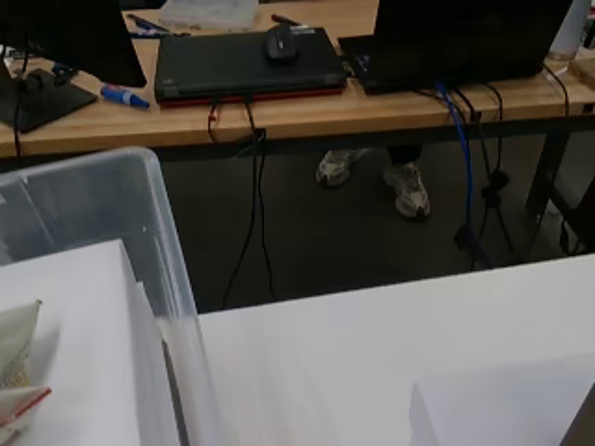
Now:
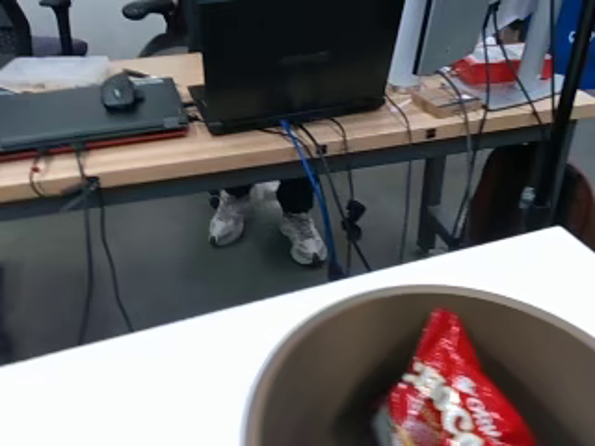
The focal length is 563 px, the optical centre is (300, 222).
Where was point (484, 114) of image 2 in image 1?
out of view
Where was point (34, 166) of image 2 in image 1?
[211, 114]
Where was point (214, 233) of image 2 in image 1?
[326, 173]
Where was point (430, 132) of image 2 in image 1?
[588, 107]
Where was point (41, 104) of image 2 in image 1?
[207, 51]
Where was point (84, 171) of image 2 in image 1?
[254, 123]
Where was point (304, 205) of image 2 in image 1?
[416, 157]
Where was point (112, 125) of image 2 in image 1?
[277, 78]
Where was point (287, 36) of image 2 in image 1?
out of view
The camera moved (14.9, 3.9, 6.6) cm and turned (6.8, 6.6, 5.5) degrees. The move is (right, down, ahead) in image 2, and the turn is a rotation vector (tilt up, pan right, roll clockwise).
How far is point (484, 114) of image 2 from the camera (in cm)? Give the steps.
In image 1: out of view, so can't triangulate
Estimated depth ≈ 112.3 cm
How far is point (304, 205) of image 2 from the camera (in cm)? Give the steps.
In image 1: (416, 157)
Lens distortion: small
Without the rotation = (416, 157) rotated by (-6.8, -6.6, -5.5) degrees = (346, 217)
Shift in x = 346 - 304 = 42 px
Pixels from centre = 346 - 300 = 46 px
Depth = (focal length * move right - pixels from centre * move ahead) / shift = (563 * 14.9 - 46 * 6.6) / 42 = (8388.7 - 303.6) / 42 = 8085.1 / 42 = 192.5 cm
